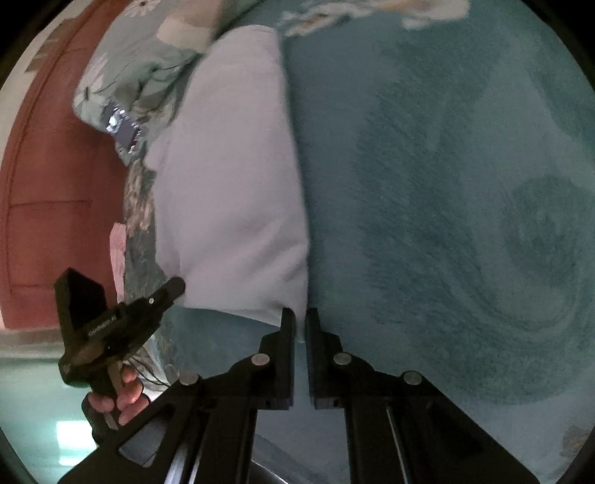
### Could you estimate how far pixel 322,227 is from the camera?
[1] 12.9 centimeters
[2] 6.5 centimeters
1

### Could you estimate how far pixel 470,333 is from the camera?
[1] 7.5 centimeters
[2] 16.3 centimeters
1

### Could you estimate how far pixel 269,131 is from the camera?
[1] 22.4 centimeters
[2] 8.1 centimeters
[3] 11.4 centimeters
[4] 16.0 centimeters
3

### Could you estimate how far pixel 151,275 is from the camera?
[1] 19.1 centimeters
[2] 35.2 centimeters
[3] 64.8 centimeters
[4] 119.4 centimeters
2

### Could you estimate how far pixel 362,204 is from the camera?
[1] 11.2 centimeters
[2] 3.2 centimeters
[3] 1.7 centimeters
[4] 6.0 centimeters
1

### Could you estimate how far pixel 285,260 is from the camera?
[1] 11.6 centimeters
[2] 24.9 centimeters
1

